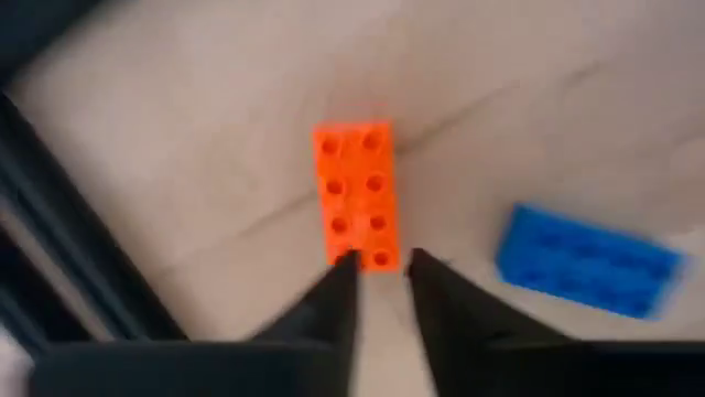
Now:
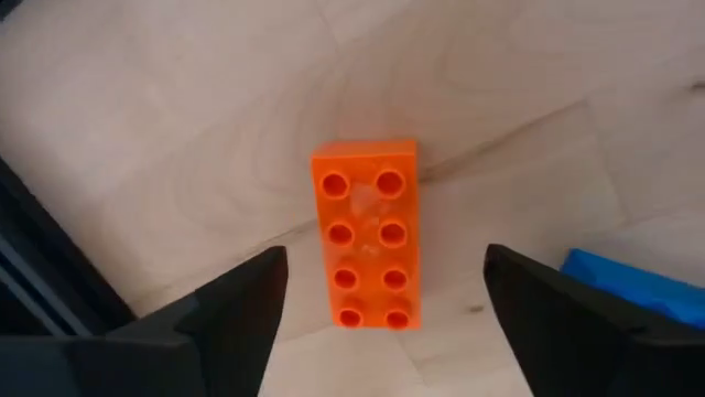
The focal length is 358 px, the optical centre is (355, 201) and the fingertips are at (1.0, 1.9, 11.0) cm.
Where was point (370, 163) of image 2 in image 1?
[356, 131]
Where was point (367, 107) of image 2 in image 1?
[352, 96]
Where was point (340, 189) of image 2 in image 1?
[334, 152]
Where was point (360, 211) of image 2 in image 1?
[350, 168]
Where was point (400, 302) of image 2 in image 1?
[383, 242]
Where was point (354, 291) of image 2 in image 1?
[346, 236]
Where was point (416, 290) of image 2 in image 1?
[395, 231]
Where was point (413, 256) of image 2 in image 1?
[391, 202]
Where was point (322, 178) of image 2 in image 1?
[320, 144]
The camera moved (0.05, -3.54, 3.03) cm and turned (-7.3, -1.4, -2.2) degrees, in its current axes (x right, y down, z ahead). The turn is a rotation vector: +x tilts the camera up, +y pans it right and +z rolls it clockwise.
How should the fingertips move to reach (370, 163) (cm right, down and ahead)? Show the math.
In image 1: (356, 131)
Lens distortion: small
With the camera's turn undone = (356, 131) rotated by (7.3, 1.4, 2.2) degrees = (369, 82)
Disparity in y = 82 - 163 = -81 px
Pixels from centre = 82 - 201 = -119 px
Depth = (focal length · move down - pixels from centre · move ahead) / disparity = (358 · (-3.54) - (-119) · 3.03) / (-81) = (-1267.32 - (-360.57)) / (-81) = -906.75 / (-81) = 11.2 cm
Right of the camera = (x - centre x) · depth / focal length = (370 - 355) · 11.2 / 358 = 0.5 cm
Down from the camera = (y - centre y) · depth / focal length = (163 - 201) · 11.2 / 358 = -1.2 cm
From the fingertips = (right, down, depth) - fingertips = (0.5, -1.2, 11.2) - (1.0, 1.9, 11.0) = (-0.5, -3.1, 0.2) cm
Between the fingers? no
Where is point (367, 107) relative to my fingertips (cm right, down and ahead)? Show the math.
In image 1: (352, 96)
Lens distortion: small
With the camera's turn undone = (352, 96) rotated by (7.3, 1.4, 2.2) degrees = (366, 44)
Disparity in y = 44 - 107 = -63 px
Pixels from centre = 44 - 201 = -157 px
Depth = (focal length · move down - pixels from centre · move ahead) / disparity = (358 · (-3.54) - (-157) · 3.03) / (-63) = (-1267.32 - (-475.71)) / (-63) = -791.61 / (-63) = 12.6 cm
Right of the camera = (x - centre x) · depth / focal length = (367 - 355) · 12.6 / 358 = 0.4 cm
Down from the camera = (y - centre y) · depth / focal length = (107 - 201) · 12.6 / 358 = -3.3 cm
From the fingertips = (right, down, depth) - fingertips = (0.4, -3.3, 12.6) - (1.0, 1.9, 11.0) = (-0.6, -5.2, 1.6) cm
Between the fingers? no
